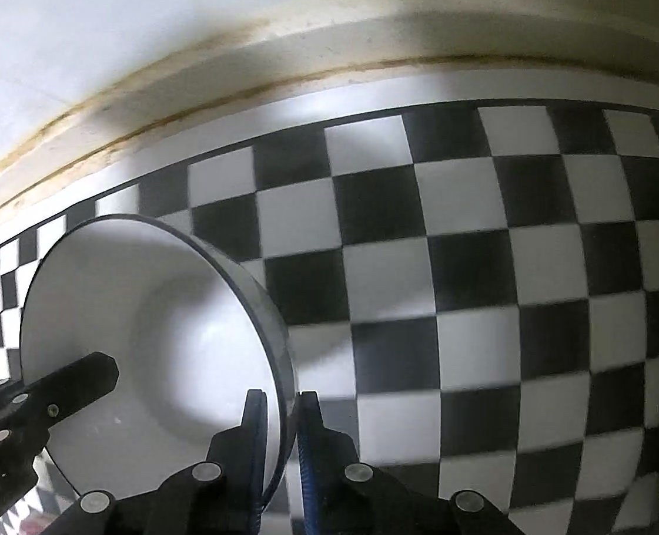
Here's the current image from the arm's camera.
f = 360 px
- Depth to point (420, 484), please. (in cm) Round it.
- ~16 centimeters
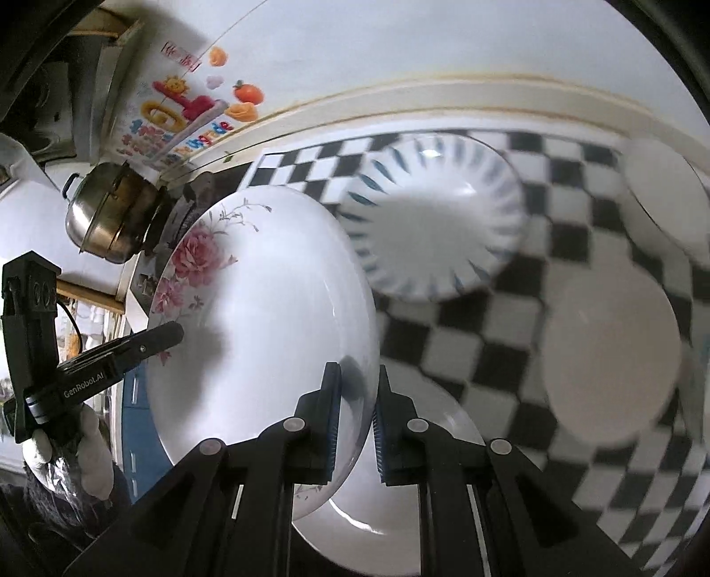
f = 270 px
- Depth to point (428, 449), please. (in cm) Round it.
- ~6 centimeters
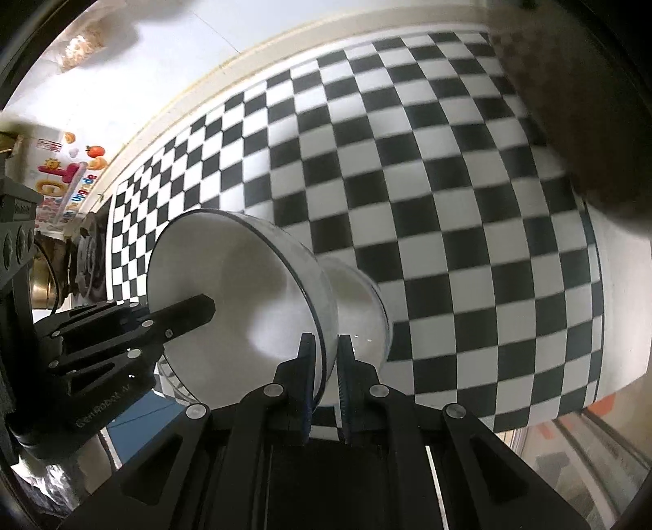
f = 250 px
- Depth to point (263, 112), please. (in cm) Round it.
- ~30 centimeters
